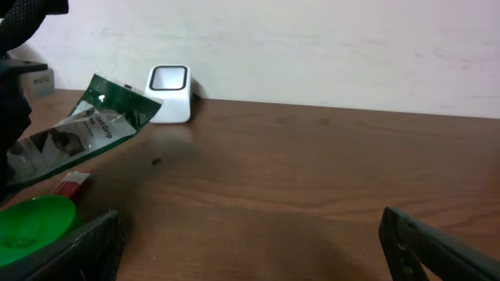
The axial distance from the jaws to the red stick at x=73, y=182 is 21.0 cm.
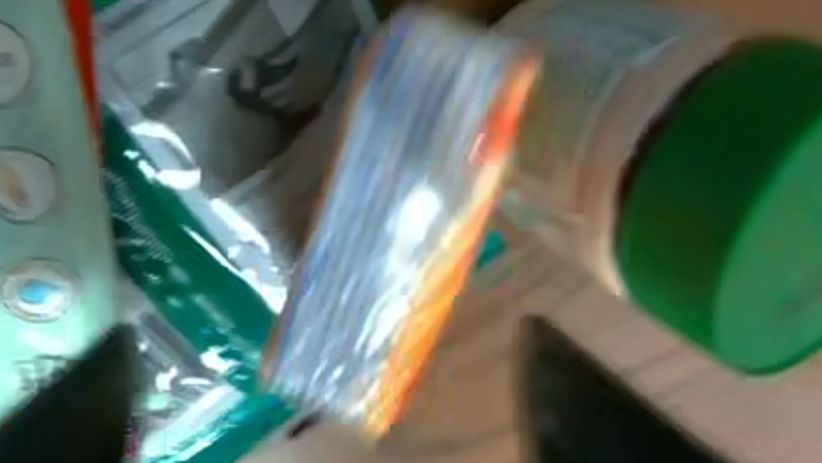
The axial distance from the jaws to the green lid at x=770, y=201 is 2.6 cm.
